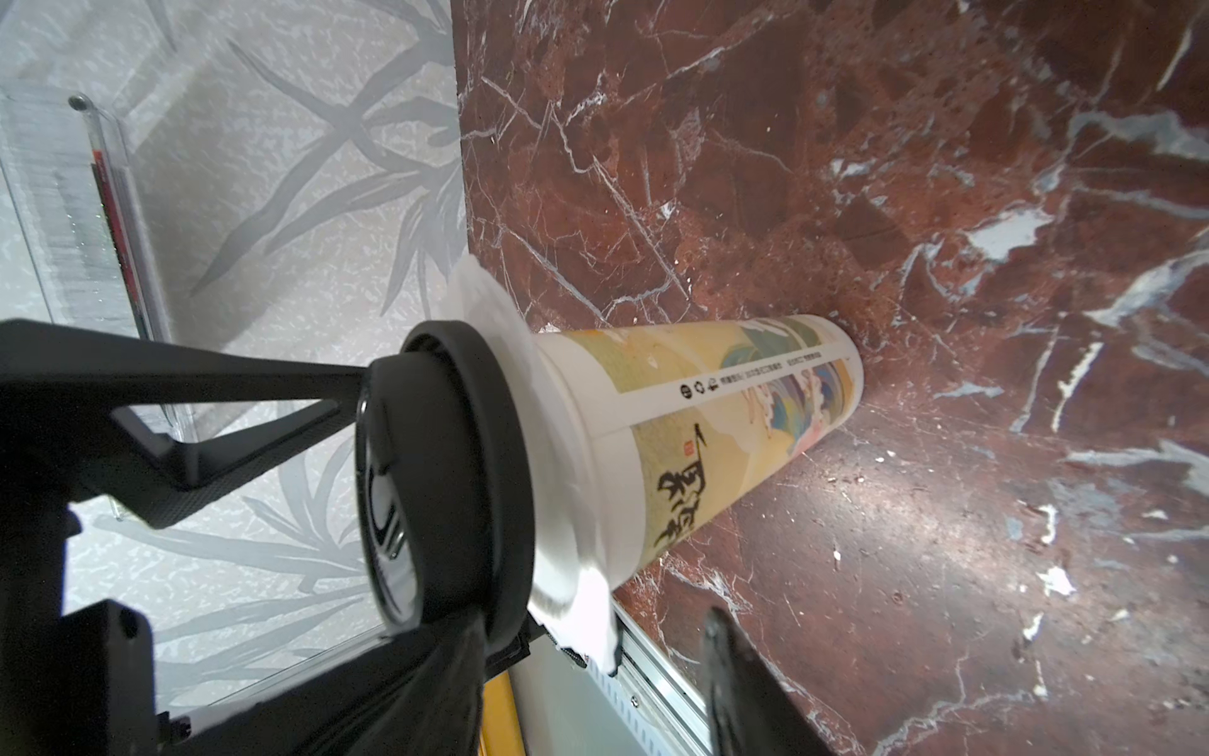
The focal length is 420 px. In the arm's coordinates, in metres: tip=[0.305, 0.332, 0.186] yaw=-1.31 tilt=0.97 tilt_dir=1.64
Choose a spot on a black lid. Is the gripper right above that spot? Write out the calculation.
Black lid: at (442, 465)
Where the gripper would land: (914, 429)
Gap right in the image ≈ -0.023 m
Gap up in the image ≈ 0.033 m (measured in the arm's xy plane; from this camera angle, the point appears below the landing spot)
Image right, in the arm's axes = (cos(yaw), sin(yaw)) = (cos(-1.31), sin(-1.31)) = (0.258, -0.966)
Image up, in the arm's axes = (-sin(yaw), cos(yaw)) = (0.966, 0.258)
Move = gap right × image right + gap up × image up = -0.023 × (0.258, -0.966) + 0.033 × (0.966, 0.258) = (0.026, 0.031) m
New position = tip + move = (0.305, 0.332) + (0.026, 0.031) = (0.331, 0.363) m
Distance to move = √(0.026² + 0.031²) = 0.040 m
Lined up (within 0.02 m)? 0.040 ≥ 0.02, so no
